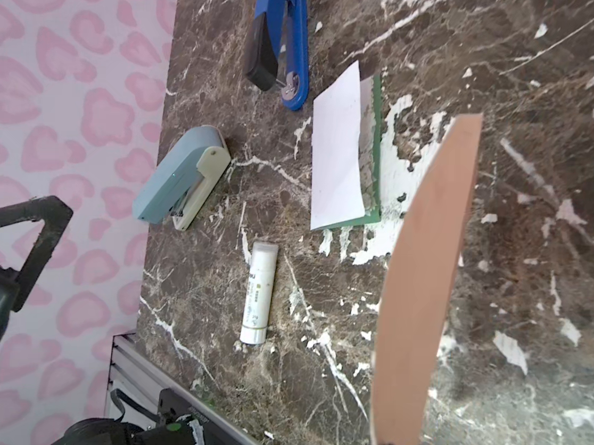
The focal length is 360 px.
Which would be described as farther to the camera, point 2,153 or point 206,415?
point 2,153

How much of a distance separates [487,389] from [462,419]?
2.8 centimetres

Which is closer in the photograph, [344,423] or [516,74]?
[516,74]

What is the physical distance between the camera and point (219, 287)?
47.8 cm

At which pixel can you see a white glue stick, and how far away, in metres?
(259, 290), 0.380 metres

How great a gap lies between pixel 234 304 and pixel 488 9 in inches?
14.87

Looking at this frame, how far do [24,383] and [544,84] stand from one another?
78.8 cm

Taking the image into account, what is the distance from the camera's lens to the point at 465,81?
9.73 inches

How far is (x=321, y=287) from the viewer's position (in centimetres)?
34.1

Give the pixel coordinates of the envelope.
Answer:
(425, 269)

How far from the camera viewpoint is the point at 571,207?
7.28 inches

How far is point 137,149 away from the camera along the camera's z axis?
72.5cm

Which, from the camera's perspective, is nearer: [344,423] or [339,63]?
[344,423]

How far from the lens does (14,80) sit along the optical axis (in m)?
0.626

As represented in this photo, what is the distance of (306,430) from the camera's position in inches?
13.32

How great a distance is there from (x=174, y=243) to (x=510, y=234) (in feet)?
1.602

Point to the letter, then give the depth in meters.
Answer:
(337, 158), 0.314 meters

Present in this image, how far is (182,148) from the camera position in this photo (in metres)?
0.471

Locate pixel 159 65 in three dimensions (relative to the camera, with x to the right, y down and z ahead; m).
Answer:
(-0.240, -0.271, 0.737)

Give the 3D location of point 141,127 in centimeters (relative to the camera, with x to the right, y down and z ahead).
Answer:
(-26.7, -16.0, 72.7)
